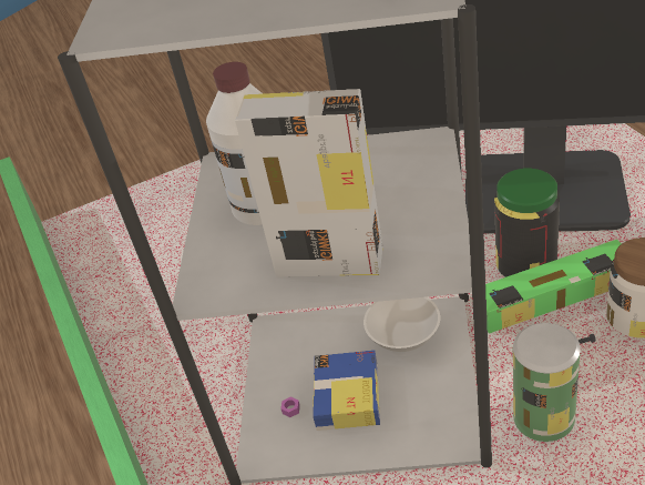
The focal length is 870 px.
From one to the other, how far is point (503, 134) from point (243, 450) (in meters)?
0.655

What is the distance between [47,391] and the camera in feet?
6.805

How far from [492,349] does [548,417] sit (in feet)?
0.501

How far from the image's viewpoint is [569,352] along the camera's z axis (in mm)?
841

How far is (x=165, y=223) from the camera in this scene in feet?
4.244

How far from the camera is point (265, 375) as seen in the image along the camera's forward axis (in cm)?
103.5

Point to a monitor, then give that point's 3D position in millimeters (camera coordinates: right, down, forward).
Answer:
(587, 49), at (324, -236, 1055)

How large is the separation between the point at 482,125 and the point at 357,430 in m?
0.446

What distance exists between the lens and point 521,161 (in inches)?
49.61

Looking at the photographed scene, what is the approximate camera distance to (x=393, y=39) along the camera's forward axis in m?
1.083

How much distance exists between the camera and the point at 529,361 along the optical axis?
84.0 centimetres

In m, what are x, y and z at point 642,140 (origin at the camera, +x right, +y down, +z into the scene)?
(0.473, -0.151, 1.270)

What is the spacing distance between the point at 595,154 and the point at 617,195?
0.321ft

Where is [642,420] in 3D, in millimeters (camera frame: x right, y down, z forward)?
(342, 190, 911)

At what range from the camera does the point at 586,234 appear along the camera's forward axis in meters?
1.138
